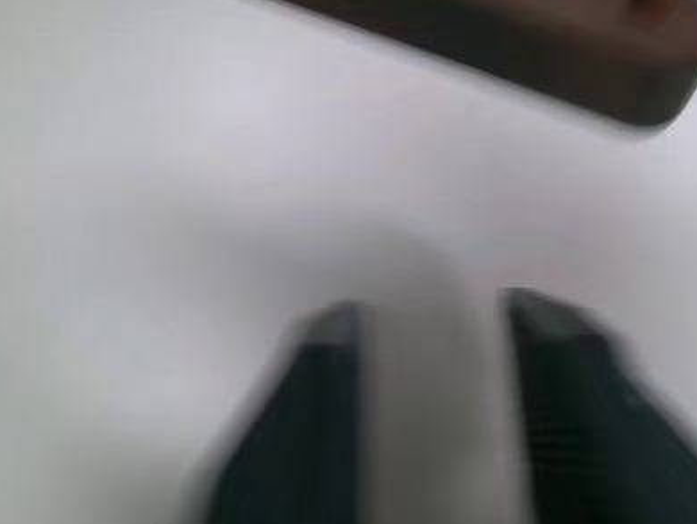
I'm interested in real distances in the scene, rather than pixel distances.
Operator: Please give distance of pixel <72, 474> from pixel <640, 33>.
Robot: Roughly 0.127 m in a straight line.
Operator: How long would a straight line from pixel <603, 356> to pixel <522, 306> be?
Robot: That's roughly 0.013 m.
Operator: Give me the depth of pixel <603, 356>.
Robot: About 0.075 m.
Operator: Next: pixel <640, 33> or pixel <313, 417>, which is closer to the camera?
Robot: Closer: pixel <313, 417>
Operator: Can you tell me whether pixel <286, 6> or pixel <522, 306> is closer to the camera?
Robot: pixel <522, 306>
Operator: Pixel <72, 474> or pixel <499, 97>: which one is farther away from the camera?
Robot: The more distant is pixel <499, 97>.
